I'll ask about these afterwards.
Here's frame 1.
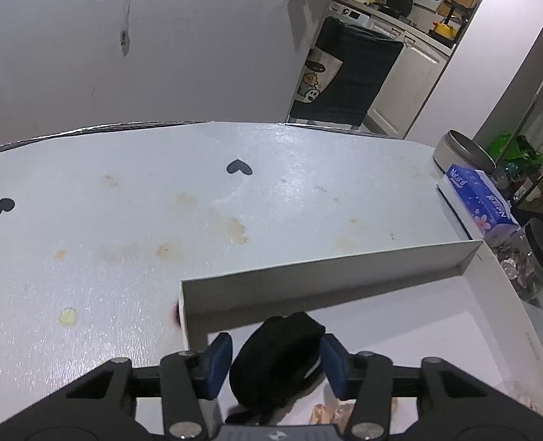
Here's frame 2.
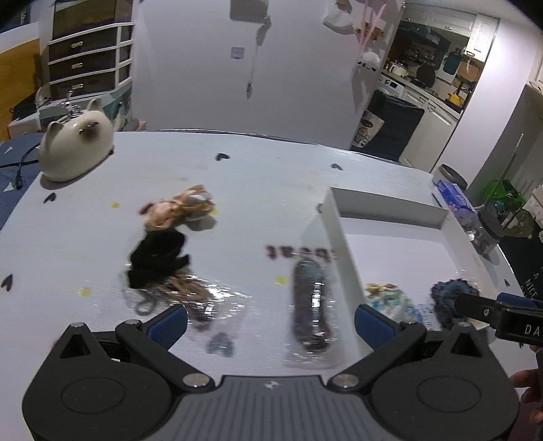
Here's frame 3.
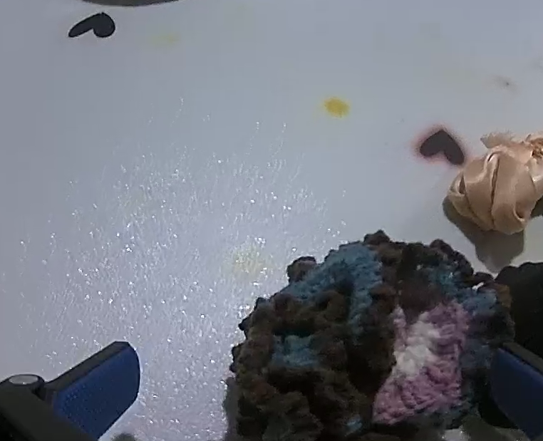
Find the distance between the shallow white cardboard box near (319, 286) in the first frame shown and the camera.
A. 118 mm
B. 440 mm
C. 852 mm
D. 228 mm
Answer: D.
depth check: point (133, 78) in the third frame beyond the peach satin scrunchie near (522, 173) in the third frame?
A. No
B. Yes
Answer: B.
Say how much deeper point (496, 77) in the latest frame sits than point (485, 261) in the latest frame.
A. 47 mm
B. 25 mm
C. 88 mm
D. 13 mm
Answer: C.
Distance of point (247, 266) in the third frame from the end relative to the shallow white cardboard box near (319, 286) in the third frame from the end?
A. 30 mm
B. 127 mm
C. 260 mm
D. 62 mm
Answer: D.
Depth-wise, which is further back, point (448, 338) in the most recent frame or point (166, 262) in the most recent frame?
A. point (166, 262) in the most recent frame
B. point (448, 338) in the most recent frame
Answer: A.
